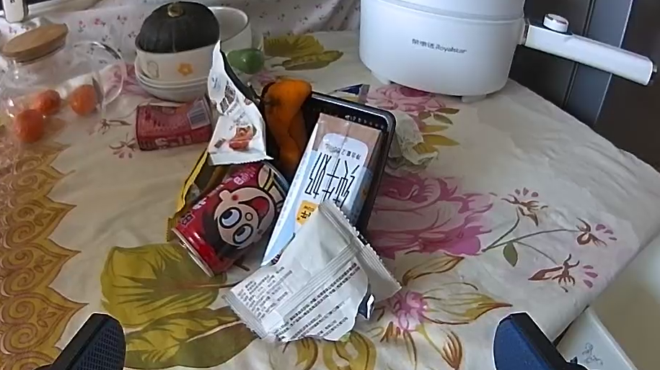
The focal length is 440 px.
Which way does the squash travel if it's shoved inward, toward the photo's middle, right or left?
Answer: right
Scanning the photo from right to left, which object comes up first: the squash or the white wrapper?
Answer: the white wrapper
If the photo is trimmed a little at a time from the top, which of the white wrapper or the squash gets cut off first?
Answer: the squash
